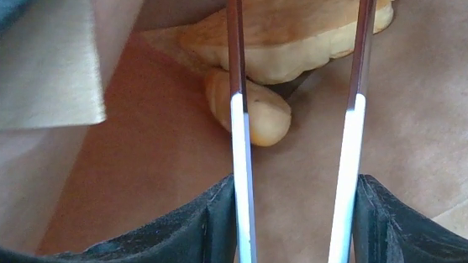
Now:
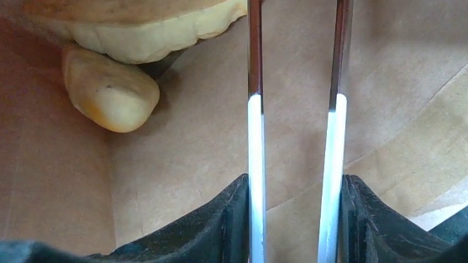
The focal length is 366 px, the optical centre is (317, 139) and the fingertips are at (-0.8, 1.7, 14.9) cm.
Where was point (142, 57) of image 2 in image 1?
[280, 76]
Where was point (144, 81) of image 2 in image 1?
[281, 98]
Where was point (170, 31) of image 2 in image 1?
[308, 50]
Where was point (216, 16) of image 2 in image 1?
[351, 33]
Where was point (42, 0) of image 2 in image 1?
[194, 31]
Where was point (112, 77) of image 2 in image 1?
[257, 93]
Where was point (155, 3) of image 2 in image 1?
[294, 25]
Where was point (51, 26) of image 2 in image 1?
[202, 52]
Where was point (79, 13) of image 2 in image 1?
[227, 39]
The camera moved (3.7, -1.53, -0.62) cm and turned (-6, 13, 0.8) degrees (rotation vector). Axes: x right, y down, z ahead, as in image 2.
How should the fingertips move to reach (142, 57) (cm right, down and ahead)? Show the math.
Same point in image 1: (280, 76)
Lens distortion: small
Without the rotation = (280, 76) rotated by (6, -13, -0.8) degrees = (189, 32)
Parallax in x = 189 − 142 = 47 px
Pixels from centre = 189 − 317 = -128 px
Depth = (focal length × move right − pixels from centre × move ahead) / parallax = (366 × 3.7 − (-128) × (-0.62)) / 47 = (1354.2 − 79.36) / 47 = 1274.84 / 47 = 27.1 cm
Right of the camera = (x − centre x) × depth / focal length = (142 − 317) × 27.1 / 366 = -13.0 cm
Down from the camera = (y − centre y) × depth / focal length = (57 − 139) × 27.1 / 366 = -6.1 cm
Offset = (right, down, depth) − fingertips = (-13.0, -6.1, 27.1) − (-0.8, 1.7, 14.9) = (-12.2, -7.8, 12.2) cm
Between the fingers? no
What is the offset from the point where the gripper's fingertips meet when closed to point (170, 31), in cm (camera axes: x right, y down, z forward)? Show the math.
Same point in image 1: (308, 50)
Lens distortion: small
Without the rotation = (308, 50) rotated by (6, -13, -0.8) degrees = (220, 5)
Parallax in x = 220 − 170 = 50 px
Pixels from centre = 220 − 317 = -97 px
Depth = (focal length × move right − pixels from centre × move ahead) / parallax = (366 × 3.7 − (-97) × (-0.62)) / 50 = (1354.2 − 60.14) / 50 = 1294.06 / 50 = 25.9 cm
Right of the camera = (x − centre x) × depth / focal length = (170 − 317) × 25.9 / 366 = -10.4 cm
Down from the camera = (y − centre y) × depth / focal length = (31 − 139) × 25.9 / 366 = -7.6 cm
Offset = (right, down, depth) − fingertips = (-10.4, -7.6, 25.9) − (-0.8, 1.7, 14.9) = (-9.6, -9.3, 11.0) cm
Between the fingers? no
